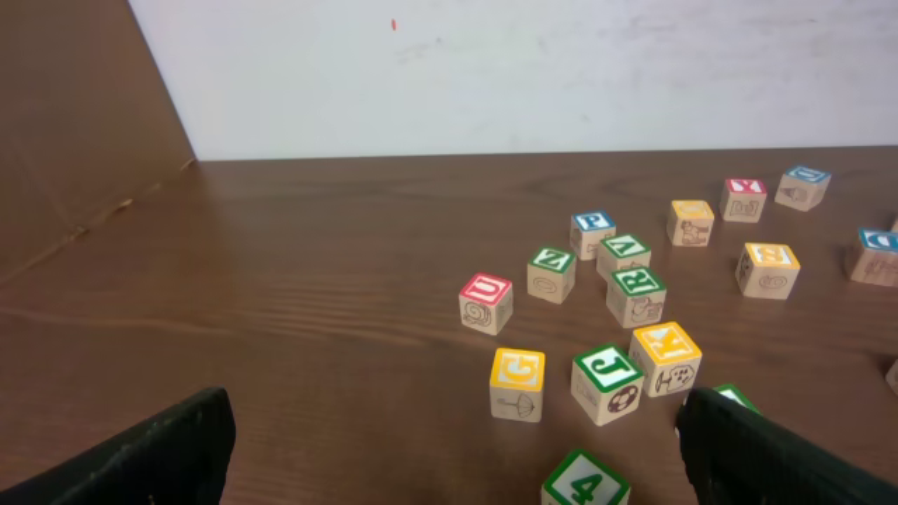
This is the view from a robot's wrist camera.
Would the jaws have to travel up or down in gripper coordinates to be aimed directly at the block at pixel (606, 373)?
down
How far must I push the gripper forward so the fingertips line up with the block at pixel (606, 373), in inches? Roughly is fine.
5 in
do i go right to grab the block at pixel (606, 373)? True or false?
true
